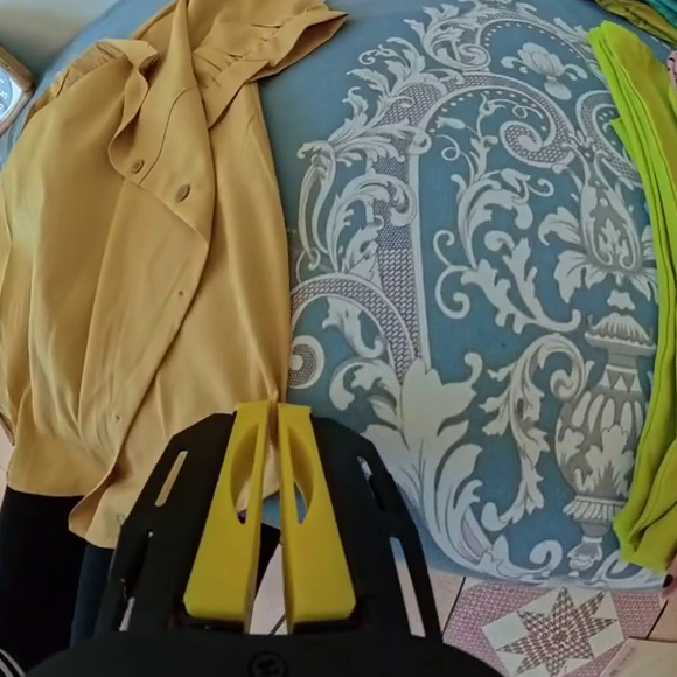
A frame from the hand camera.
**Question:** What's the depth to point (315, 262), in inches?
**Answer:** 9.3 in

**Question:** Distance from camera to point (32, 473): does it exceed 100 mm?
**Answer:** Yes

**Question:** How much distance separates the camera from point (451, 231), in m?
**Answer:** 0.210 m

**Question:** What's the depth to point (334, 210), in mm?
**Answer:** 237 mm

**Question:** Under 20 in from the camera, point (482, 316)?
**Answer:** Yes

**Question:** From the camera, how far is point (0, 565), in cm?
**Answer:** 21.8 cm

